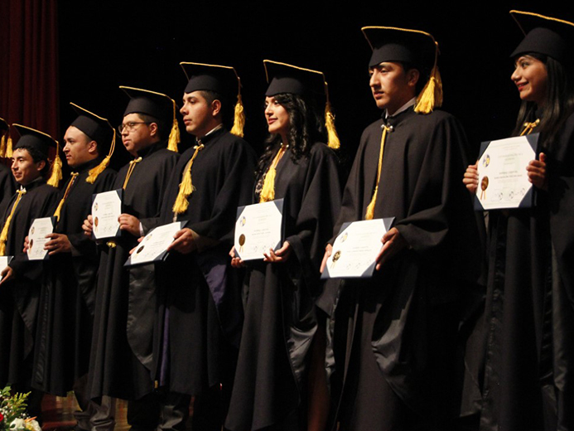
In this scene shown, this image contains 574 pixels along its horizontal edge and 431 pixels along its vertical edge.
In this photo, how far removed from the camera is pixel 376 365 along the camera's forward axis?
11.5ft

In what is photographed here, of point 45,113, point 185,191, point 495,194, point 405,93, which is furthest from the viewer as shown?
point 45,113

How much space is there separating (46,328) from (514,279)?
3439 millimetres

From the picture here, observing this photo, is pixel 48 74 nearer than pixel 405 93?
No

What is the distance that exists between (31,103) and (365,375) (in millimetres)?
5418

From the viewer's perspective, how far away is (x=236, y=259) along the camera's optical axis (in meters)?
4.21

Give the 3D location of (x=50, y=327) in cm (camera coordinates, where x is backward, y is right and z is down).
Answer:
(-551, -160, 76)

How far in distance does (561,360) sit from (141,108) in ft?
10.7

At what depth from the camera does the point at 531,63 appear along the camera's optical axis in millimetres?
3444

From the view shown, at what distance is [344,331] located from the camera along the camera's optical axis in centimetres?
379

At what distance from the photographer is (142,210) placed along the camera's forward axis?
506cm

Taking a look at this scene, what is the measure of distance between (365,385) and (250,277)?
99 cm

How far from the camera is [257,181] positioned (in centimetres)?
446

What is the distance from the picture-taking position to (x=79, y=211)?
18.6ft

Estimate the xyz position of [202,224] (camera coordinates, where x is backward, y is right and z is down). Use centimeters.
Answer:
(-444, -46, 5)

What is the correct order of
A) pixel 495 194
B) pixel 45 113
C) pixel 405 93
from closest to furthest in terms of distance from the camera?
pixel 495 194, pixel 405 93, pixel 45 113

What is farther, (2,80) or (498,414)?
(2,80)

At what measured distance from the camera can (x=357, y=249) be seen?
347cm

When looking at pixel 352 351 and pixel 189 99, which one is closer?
pixel 352 351

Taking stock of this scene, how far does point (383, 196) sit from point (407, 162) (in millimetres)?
187

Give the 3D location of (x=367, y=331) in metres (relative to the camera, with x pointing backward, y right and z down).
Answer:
(-3.58, 0.35, 0.51)

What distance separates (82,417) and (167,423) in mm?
1054

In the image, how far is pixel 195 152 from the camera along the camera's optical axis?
15.9 feet
